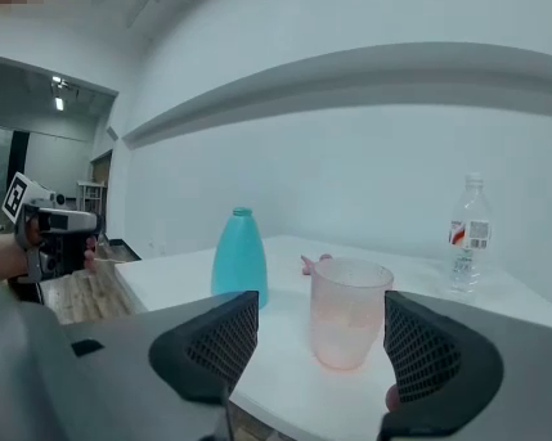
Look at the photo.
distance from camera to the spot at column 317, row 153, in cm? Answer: 78.8 cm
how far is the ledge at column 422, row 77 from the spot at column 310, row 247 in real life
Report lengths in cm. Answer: 79.2 cm
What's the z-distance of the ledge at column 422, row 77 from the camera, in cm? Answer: 48.5 cm
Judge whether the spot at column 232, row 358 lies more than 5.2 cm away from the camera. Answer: yes
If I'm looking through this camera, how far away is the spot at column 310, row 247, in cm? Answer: 66.3 cm
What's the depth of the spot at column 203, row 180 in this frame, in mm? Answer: 1296 mm
